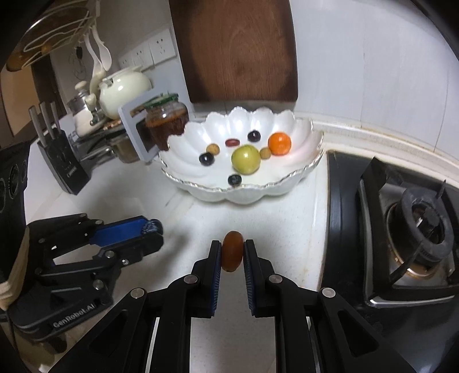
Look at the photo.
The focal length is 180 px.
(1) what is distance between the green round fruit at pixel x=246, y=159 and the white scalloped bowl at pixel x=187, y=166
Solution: 12 centimeters
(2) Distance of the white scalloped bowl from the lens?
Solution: 33 centimeters
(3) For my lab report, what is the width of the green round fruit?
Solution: 5 centimeters
